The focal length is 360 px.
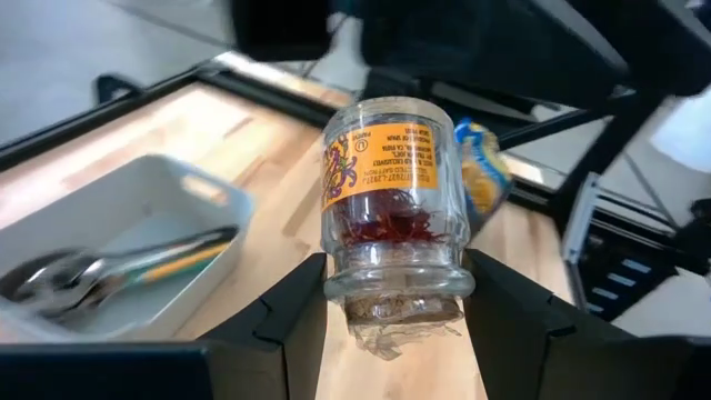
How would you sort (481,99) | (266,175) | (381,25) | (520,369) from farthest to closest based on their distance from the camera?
1. (481,99)
2. (266,175)
3. (381,25)
4. (520,369)

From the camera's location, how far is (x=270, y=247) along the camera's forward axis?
0.436 meters

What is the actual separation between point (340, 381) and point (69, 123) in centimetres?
49.4

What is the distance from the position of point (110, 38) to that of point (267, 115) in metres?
2.957

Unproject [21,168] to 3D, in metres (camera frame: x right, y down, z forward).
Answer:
(-0.406, -0.042, 0.429)

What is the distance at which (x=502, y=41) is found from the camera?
93mm

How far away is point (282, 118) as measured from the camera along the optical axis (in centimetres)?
67.7

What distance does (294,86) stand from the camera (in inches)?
30.25

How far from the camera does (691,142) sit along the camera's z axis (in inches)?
132.91

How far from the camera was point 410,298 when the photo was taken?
84 mm

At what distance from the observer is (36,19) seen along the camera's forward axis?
2.685m

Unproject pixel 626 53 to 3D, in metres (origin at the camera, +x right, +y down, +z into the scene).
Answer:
(0.082, -0.046, 0.109)

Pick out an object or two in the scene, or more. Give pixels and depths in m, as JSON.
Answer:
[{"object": "jar", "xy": [392, 200], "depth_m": 0.088}, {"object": "tray", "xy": [211, 206], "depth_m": 0.401}]

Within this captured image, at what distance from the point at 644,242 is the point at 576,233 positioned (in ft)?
0.541

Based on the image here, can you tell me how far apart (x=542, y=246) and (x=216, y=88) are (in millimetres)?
659

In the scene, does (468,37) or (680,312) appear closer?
(468,37)

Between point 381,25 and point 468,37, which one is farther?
point 381,25

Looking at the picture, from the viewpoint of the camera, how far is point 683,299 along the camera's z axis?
2.039 metres
